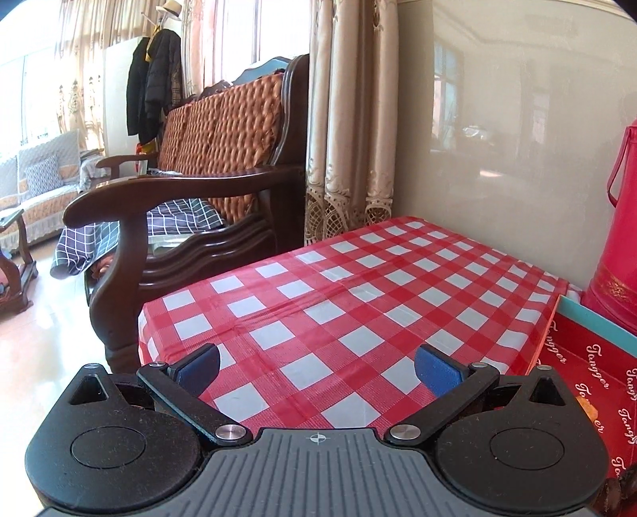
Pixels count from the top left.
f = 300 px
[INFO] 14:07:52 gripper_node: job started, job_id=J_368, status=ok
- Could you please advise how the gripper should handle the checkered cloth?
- Pinch it gently by a loose edge and lift slowly, so that it doesn't snag or drag anything along with it.
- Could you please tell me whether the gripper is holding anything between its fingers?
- No, there is nothing between the gripper's fingers.
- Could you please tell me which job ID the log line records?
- The log line records the job ID J_368.
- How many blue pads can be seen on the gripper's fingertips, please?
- Two blue pads
- Assess if pixel (71, 271) is at a larger distance from the camera than pixel (219, 109). Write 1 for yes and 0 for no.
- 0
- Report the depth value at pixel (194, 114). (in centimeters)
- 122.6 cm
- Okay, the spot @ (358, 286) versus the wooden armchair @ (199, 191): which one's closer to the camera?
- the spot @ (358, 286)
